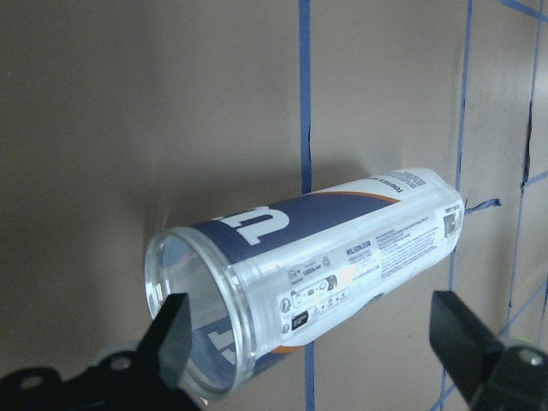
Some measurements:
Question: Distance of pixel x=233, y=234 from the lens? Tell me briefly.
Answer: Somewhere near 17.2 cm.

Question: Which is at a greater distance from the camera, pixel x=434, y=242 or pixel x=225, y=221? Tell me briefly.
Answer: Pixel x=434, y=242 is further away.

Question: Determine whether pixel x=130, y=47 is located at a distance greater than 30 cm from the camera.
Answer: no

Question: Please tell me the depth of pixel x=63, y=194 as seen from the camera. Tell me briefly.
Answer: Depth: 16.9 cm.

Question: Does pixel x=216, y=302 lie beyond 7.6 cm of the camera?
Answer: yes

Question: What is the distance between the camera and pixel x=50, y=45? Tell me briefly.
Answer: It's roughly 15.8 cm from the lens.

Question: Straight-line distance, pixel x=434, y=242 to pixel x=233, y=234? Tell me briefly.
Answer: About 14.4 cm.

